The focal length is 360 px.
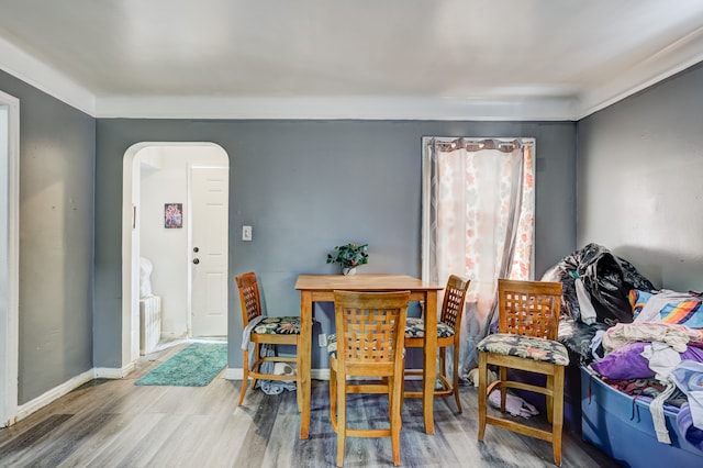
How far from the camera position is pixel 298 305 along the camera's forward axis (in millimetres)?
3215

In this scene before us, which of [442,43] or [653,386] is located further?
[442,43]

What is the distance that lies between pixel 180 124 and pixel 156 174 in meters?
1.35

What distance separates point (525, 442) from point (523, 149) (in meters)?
2.34

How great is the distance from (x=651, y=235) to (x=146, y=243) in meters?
4.92

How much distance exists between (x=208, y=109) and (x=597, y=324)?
11.6ft

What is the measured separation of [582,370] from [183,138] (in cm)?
353

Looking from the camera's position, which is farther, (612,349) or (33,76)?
(33,76)

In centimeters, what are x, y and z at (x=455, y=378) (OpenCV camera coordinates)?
(75, 104, 258)

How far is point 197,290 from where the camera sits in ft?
13.9

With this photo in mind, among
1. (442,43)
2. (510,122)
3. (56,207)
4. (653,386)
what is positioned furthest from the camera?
(510,122)

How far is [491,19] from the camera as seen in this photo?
199cm

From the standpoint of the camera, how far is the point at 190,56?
2.43m

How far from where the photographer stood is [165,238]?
4297mm

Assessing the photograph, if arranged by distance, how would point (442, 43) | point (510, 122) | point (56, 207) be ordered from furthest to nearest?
point (510, 122)
point (56, 207)
point (442, 43)

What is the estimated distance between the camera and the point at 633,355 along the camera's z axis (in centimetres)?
179

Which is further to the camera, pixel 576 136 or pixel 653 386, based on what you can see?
pixel 576 136

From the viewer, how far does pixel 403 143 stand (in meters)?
3.25

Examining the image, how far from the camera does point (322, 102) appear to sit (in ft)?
10.5

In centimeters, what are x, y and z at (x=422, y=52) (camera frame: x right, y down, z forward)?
(47, -120, 237)

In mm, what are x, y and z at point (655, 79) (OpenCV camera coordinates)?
(2094, -1064, 2475)

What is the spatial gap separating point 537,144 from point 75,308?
4.23 meters

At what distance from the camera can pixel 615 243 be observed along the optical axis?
9.25 ft
